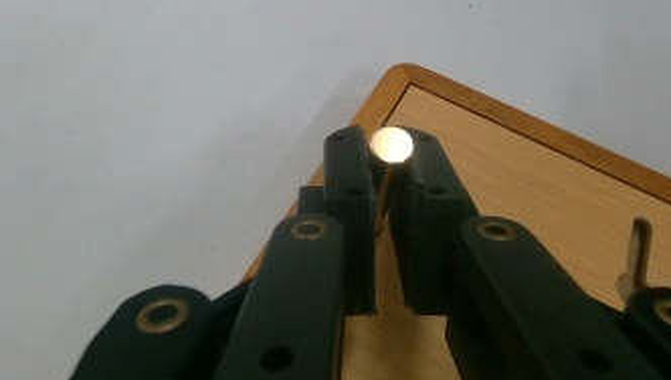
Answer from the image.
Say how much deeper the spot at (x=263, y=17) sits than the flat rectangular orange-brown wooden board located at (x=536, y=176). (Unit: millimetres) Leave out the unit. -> 24
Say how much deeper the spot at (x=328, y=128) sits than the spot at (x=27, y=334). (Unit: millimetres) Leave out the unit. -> 45
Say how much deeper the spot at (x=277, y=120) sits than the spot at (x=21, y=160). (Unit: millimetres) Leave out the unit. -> 26
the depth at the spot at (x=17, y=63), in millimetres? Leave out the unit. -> 131
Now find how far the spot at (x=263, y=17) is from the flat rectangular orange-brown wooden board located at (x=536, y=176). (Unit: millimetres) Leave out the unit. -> 112
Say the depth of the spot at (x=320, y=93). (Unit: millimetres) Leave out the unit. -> 155
